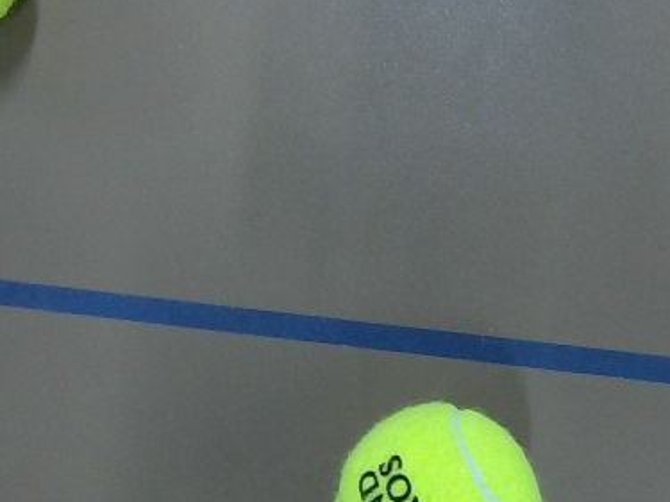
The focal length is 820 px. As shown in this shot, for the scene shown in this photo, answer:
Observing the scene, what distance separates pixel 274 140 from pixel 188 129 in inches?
1.40

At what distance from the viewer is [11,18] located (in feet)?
1.155

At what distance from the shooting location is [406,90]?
1.086 feet

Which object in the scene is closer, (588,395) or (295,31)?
(588,395)

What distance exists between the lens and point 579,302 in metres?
0.317

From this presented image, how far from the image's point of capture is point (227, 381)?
0.331 m

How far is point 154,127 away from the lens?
34.2 cm

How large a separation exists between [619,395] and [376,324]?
0.319ft

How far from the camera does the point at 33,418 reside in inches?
13.34

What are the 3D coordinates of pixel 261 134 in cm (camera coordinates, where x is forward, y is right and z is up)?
(33.7, -3.0, 4.7)

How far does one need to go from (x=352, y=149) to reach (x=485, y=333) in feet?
0.296

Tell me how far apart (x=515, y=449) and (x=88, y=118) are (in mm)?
213

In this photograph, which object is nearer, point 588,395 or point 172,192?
point 588,395

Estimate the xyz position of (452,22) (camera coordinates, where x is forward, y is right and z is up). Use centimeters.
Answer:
(33.1, 4.8, 9.4)

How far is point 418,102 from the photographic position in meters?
0.330

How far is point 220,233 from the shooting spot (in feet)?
1.102

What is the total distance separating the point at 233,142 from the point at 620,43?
0.163 metres

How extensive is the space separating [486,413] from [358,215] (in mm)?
92

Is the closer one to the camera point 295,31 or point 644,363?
point 644,363

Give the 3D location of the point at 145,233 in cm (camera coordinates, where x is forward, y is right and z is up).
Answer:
(33.9, -7.6, 0.8)

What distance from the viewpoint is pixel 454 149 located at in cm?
32.7
